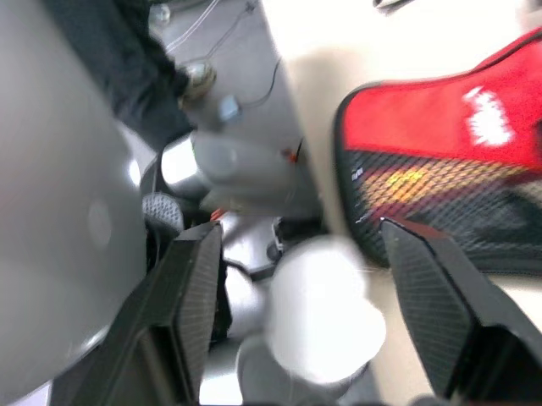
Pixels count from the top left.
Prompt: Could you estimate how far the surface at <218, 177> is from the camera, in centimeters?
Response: 40.7cm from the camera.

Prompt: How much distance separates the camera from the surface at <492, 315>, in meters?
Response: Its depth is about 0.061m.

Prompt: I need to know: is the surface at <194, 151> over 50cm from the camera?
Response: no

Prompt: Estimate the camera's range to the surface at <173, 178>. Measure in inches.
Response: Somewhere near 15.5in.

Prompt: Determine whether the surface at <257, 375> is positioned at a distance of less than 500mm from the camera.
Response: yes

